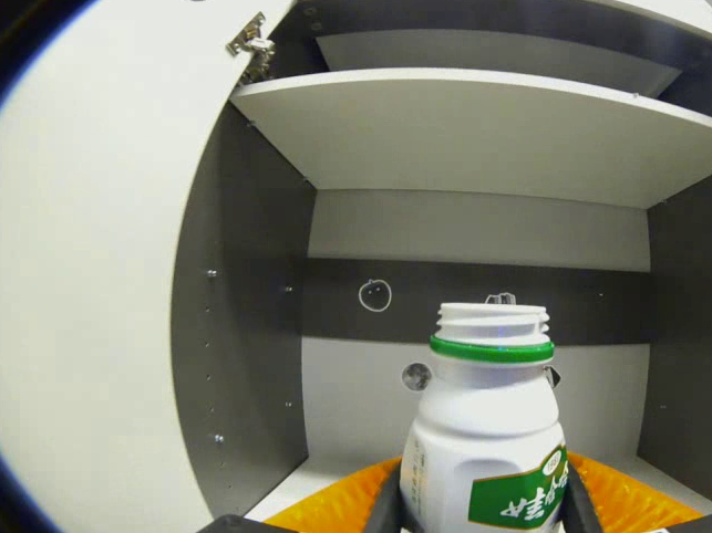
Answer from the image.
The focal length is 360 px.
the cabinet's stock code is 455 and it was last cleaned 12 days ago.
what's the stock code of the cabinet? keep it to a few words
it's 455

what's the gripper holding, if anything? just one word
bottle

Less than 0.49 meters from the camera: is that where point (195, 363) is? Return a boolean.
True

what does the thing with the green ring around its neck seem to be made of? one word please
plastic

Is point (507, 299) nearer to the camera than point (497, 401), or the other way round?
Point (497, 401)

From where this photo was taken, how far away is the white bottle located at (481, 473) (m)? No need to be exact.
Approx. 0.08 meters

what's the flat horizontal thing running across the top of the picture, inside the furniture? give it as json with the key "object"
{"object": "shelf"}

